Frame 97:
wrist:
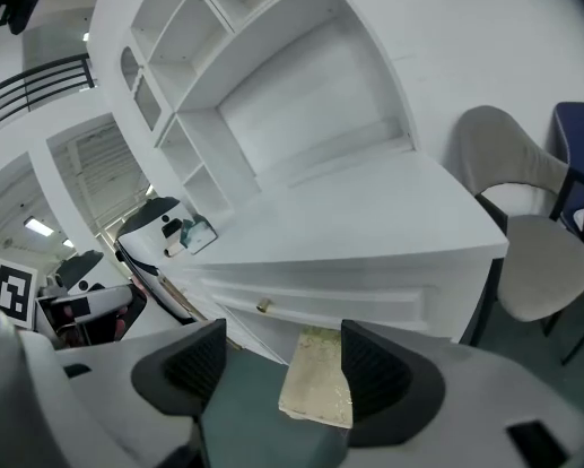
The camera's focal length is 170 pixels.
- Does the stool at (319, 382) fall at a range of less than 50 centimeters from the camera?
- Yes
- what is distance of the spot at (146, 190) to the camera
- From the viewpoint of this photo, the spot at (146, 190) is 460.7 centimeters away.
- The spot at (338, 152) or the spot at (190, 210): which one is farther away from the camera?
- Depth comparison of the spot at (338, 152) and the spot at (190, 210): the farther is the spot at (190, 210).
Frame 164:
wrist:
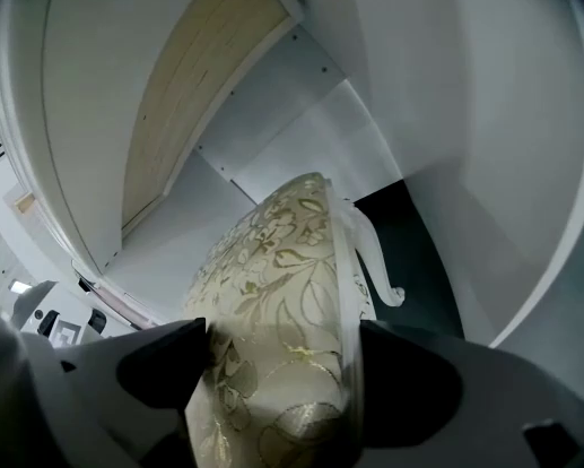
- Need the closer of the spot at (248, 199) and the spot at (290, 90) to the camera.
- Of the spot at (248, 199) and the spot at (290, 90), the shallower in depth is the spot at (290, 90).
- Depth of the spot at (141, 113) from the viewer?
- Measured from the camera, the spot at (141, 113) is 12.8 centimeters away.
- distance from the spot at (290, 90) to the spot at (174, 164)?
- The real-world distance between the spot at (290, 90) and the spot at (174, 164) is approximately 40.3 centimeters.
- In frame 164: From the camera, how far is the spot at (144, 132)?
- In camera coordinates, the spot at (144, 132) has a depth of 16.0 centimeters.
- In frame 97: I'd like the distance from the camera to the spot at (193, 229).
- The spot at (193, 229) appears at a camera distance of 41.9 centimeters.
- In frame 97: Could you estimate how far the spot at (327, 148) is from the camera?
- The spot at (327, 148) has a depth from the camera of 65.5 centimeters.
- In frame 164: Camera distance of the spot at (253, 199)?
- The camera sees the spot at (253, 199) at a depth of 79.0 centimeters.
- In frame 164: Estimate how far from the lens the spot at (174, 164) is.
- The picture puts the spot at (174, 164) at a depth of 34.3 centimeters.
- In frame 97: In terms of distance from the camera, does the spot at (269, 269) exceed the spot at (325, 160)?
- No
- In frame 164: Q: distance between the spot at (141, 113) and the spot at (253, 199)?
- The spot at (253, 199) lies at a distance from the spot at (141, 113) of about 66.3 centimeters.
